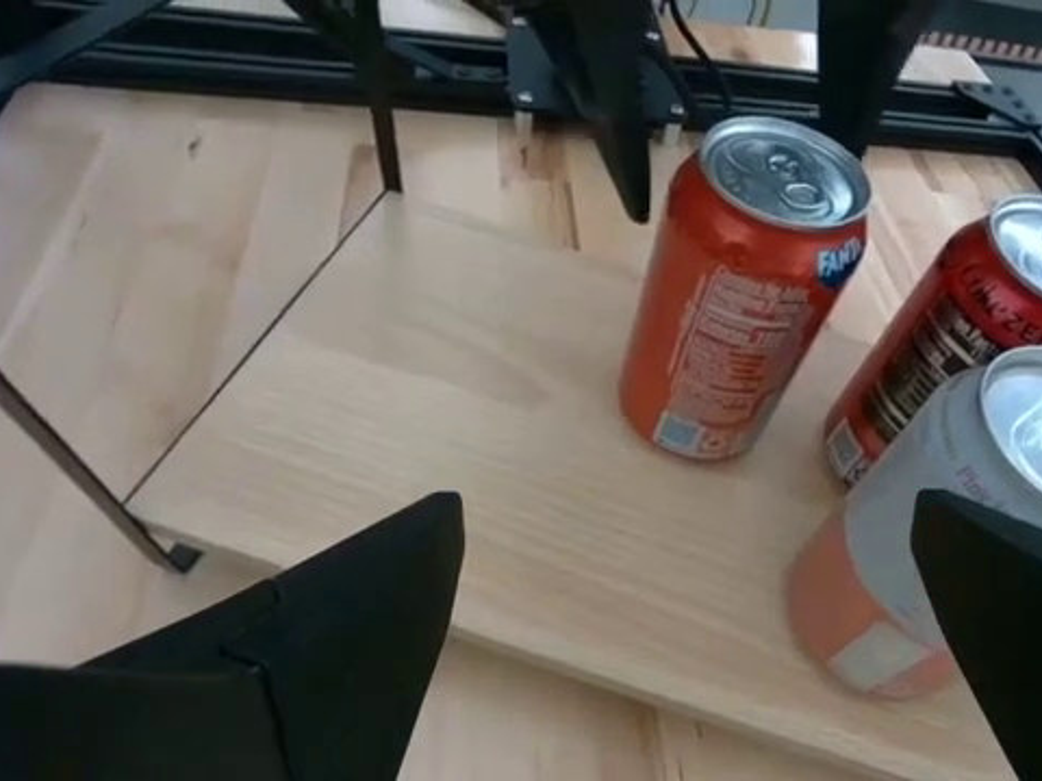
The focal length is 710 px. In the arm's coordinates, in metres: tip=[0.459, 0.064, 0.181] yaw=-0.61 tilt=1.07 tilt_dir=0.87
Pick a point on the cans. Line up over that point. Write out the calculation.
Cans: pixel (723, 359)
Where the gripper would land: (576, 778)
Gap right in the image ≈ 0.037 m
Gap up in the image ≈ 0.117 m
Image right, in the arm's axes = (cos(yaw), sin(yaw)) = (cos(-0.61), sin(-0.61)) = (0.820, -0.573)
Image up, in the arm's axes = (-sin(yaw), cos(yaw)) = (0.573, 0.820)
Move = gap right × image right + gap up × image up = 0.037 × (0.820, -0.573) + 0.117 × (0.573, 0.820) = (0.097, 0.075) m
Target = tip + move = (0.459, 0.064) + (0.097, 0.075) = (0.556, 0.139) m
Length of the move = √(0.097² + 0.075²) = 0.123 m
Lined up to begin with (within 0.02 m)? 0.123 ≥ 0.02, so no
